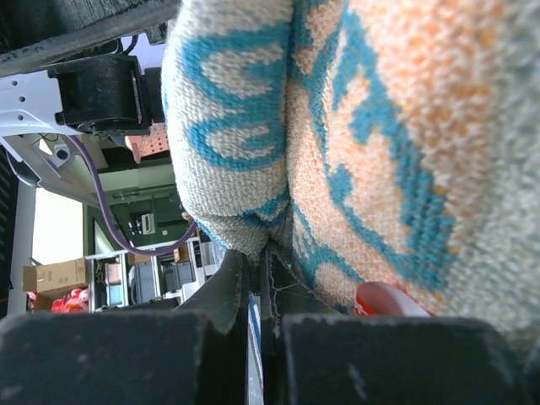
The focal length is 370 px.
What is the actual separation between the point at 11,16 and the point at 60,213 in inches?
175.66

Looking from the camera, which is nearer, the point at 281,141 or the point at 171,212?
the point at 281,141

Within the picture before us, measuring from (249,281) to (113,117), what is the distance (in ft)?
1.10

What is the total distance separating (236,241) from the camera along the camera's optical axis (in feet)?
0.42

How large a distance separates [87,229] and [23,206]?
2.351 feet

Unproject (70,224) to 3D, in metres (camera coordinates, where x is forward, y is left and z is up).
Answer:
(3.937, 2.195, -0.237)

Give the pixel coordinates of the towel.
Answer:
(377, 126)

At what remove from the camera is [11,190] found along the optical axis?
3.77m

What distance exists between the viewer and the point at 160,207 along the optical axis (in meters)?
4.18

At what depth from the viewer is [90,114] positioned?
366mm

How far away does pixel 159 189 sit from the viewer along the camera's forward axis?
13.906ft

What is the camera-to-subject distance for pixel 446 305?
0.07 meters

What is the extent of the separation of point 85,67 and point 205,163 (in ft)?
1.08

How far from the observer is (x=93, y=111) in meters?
0.37

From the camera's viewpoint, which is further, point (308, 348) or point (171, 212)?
point (171, 212)

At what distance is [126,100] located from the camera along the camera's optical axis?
1.252 feet

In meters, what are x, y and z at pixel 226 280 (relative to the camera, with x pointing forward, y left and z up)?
(0.097, 0.012, -0.021)

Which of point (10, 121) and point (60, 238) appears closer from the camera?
point (10, 121)
